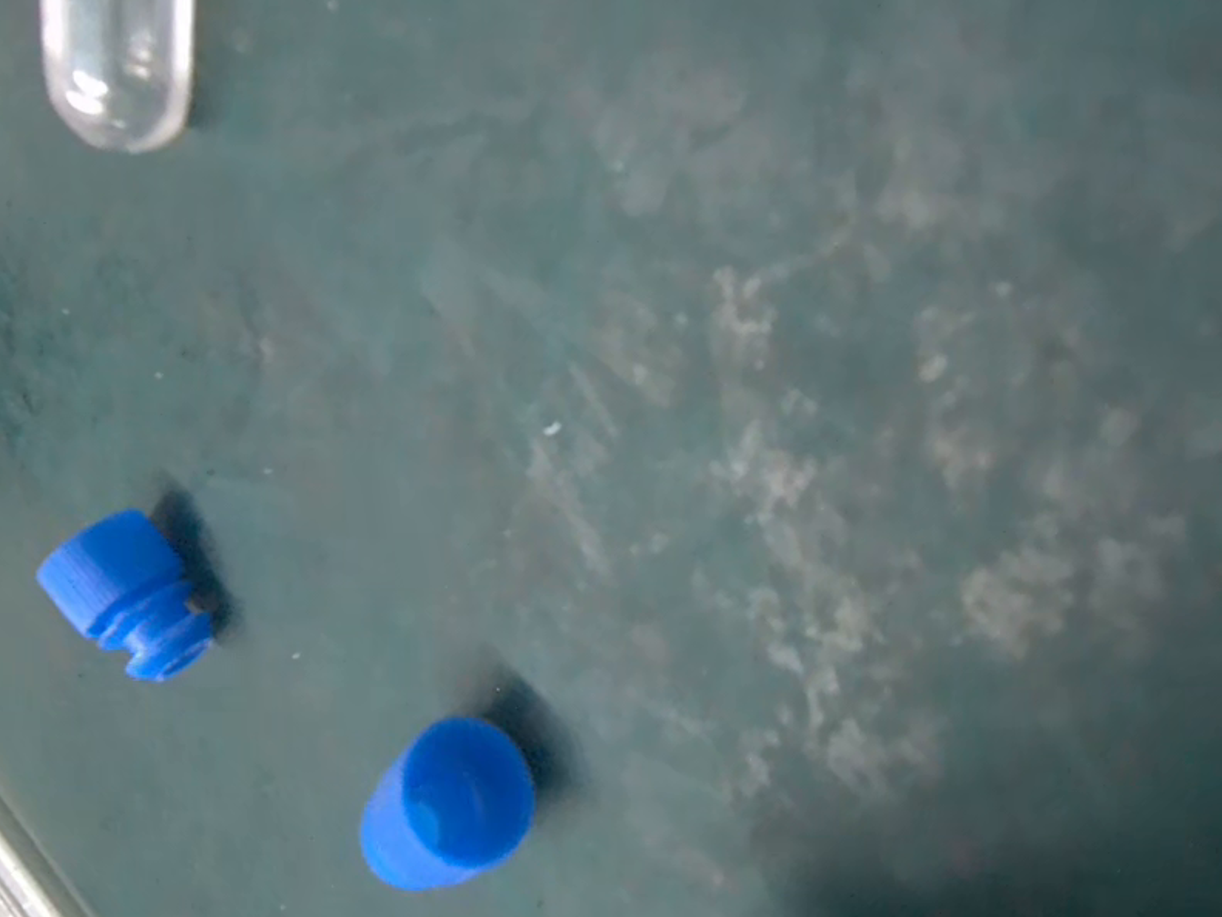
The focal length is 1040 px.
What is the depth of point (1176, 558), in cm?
7.4
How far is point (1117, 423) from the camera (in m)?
0.07
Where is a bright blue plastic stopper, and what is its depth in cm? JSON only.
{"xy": [449, 812], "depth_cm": 10.8}
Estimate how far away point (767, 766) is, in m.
0.10
